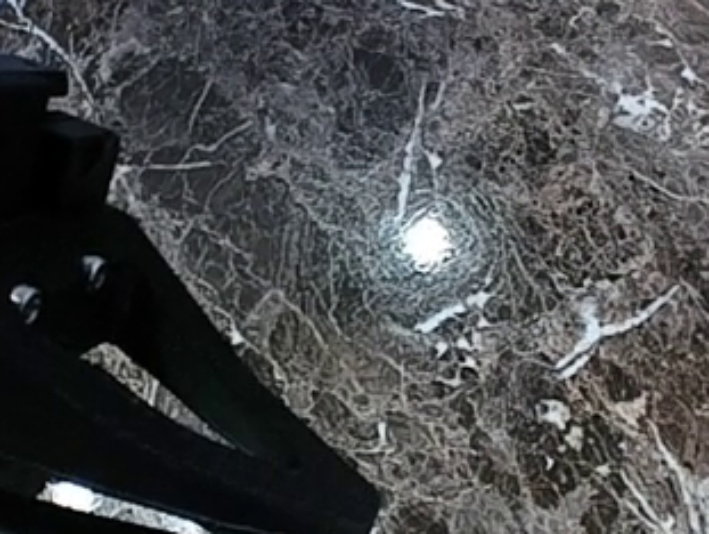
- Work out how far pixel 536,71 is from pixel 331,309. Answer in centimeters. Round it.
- Looks like 17 cm.
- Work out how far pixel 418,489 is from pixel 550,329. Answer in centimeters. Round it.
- Looks like 10 cm.
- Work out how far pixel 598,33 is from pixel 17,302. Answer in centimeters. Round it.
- Looks like 37 cm.
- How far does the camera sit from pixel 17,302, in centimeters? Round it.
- Estimated at 11 cm.
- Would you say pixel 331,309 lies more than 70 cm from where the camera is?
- no
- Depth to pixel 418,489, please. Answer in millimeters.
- It's 357 mm away.
